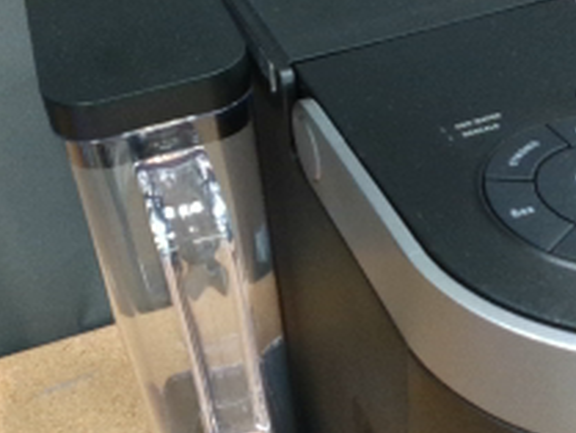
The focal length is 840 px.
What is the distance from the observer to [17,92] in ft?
1.76

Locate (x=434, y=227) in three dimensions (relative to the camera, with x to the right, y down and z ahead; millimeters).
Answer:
(38, 3, 221)

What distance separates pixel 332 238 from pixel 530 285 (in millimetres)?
95

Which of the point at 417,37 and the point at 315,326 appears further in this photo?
the point at 315,326

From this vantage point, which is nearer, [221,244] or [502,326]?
[502,326]

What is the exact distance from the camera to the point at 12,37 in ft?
1.70

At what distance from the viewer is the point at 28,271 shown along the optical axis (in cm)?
60.6

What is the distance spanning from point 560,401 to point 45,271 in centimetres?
47.8

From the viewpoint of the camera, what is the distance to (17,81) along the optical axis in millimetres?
533

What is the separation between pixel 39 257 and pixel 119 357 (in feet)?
0.30

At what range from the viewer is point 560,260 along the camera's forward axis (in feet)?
0.68

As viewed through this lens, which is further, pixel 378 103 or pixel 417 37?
pixel 417 37

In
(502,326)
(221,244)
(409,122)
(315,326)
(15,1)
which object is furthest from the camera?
(15,1)

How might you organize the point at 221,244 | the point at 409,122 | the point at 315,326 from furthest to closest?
the point at 315,326 > the point at 221,244 > the point at 409,122

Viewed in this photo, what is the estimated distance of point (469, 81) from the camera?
0.907ft

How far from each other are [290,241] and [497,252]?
5.66 inches

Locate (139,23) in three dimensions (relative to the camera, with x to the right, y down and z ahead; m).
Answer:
(-0.059, -0.076, 0.334)

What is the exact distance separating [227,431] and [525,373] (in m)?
0.19

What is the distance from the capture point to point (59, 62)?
315 mm

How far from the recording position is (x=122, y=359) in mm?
609

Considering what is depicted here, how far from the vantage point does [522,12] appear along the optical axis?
0.31m

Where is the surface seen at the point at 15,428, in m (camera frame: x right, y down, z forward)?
(-0.185, 0.144, 0.568)

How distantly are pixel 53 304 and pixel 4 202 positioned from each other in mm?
96
